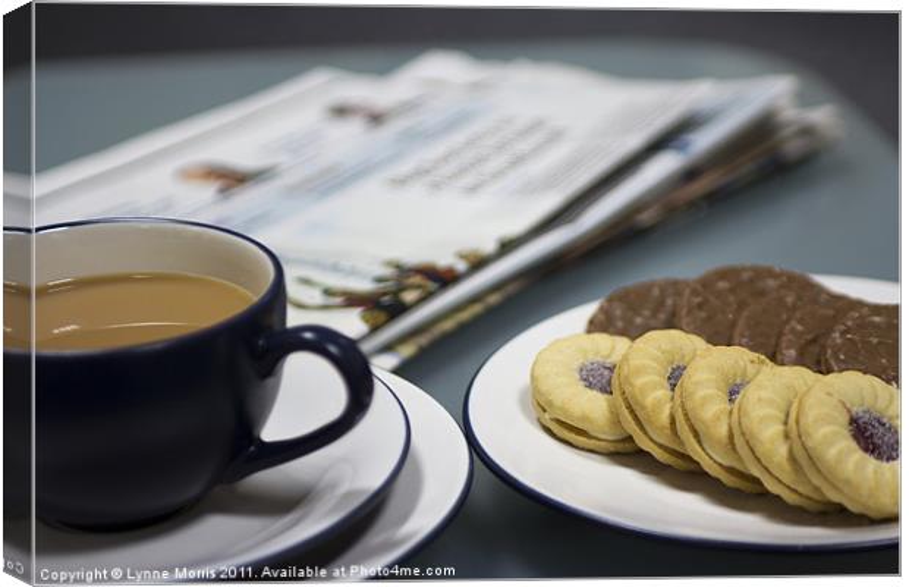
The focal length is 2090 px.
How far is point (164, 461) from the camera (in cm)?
73.8
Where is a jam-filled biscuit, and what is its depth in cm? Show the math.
Location: (851, 440)
Edge pixels: (829, 374), (877, 518)
Size in pixels = sqrt((877 - 829)^2 + (518 - 374)^2) = 152 px
True size ≈ 5.6 cm
Distance = focal length * true size / size in pixels = 2090 * 5.6 / 152 = 77.0 cm
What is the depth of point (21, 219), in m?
0.788
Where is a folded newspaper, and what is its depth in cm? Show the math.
Location: (440, 181)
Edge pixels: (35, 222), (833, 134)
Size in pixels = sqrt((833 - 35)^2 + (222 - 134)^2) = 803 px
True size ≈ 37.3 cm
Distance = focal length * true size / size in pixels = 2090 * 37.3 / 803 = 97.1 cm
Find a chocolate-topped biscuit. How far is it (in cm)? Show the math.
Location: (733, 297)
Edge pixels: (678, 319), (801, 273)
Size in pixels = sqrt((801 - 678)^2 + (319 - 273)^2) = 131 px
True size ≈ 5.5 cm
Distance = focal length * true size / size in pixels = 2090 * 5.5 / 131 = 87.7 cm
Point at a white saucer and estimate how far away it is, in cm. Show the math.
Location: (639, 473)
Edge pixels: (466, 414), (898, 531)
Size in pixels = sqrt((898 - 466)^2 + (531 - 414)^2) = 448 px
True size ≈ 17.1 cm
Distance = focal length * true size / size in pixels = 2090 * 17.1 / 448 = 79.8 cm
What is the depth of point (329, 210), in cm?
93.8
